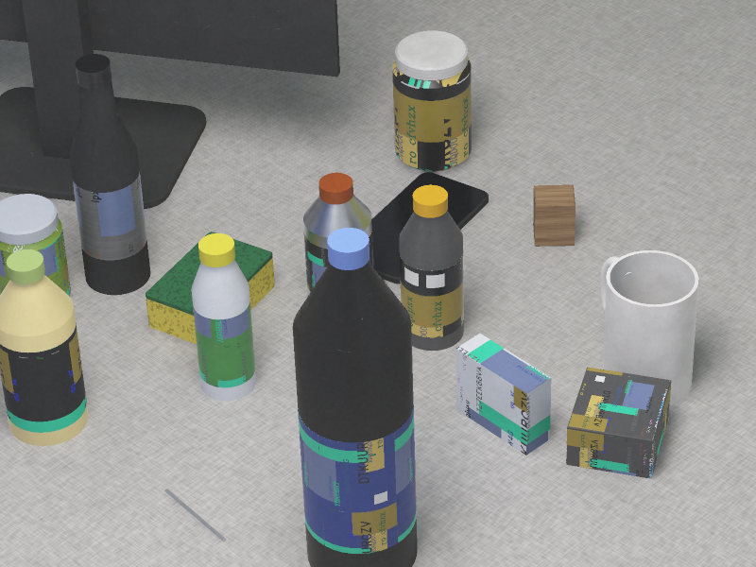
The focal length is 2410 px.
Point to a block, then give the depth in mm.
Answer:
(554, 215), 2212 mm

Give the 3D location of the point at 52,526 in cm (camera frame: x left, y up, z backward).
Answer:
(26.5, -19.8, -195.8)

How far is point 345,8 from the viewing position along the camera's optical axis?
2.576m

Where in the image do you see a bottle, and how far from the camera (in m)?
[223, 321], 2.021 m

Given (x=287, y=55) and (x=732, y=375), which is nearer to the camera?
(x=732, y=375)

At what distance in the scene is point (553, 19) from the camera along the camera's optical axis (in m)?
2.548

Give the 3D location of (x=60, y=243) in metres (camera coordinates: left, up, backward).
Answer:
(0.282, 0.036, -2.146)

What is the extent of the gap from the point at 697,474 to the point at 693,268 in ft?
0.570

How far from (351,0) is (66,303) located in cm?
72.3

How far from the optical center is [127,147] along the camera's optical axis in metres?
2.118

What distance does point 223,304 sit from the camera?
201.1 cm

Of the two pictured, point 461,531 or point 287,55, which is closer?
point 461,531

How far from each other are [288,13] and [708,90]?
1.547ft

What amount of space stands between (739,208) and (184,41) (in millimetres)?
546

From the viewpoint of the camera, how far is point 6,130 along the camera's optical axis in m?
2.394

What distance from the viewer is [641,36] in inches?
99.07

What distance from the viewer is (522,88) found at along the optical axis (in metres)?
2.446

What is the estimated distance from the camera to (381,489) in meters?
1.830

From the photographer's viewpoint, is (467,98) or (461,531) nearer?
(461,531)
